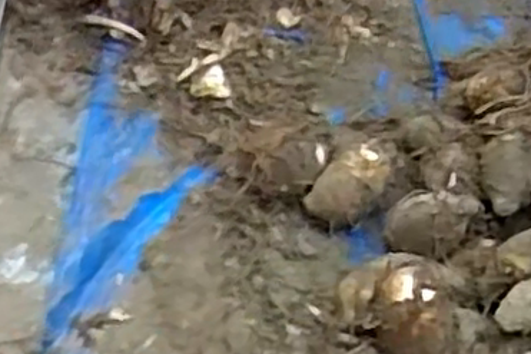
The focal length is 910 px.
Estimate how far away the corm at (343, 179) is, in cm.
57.5
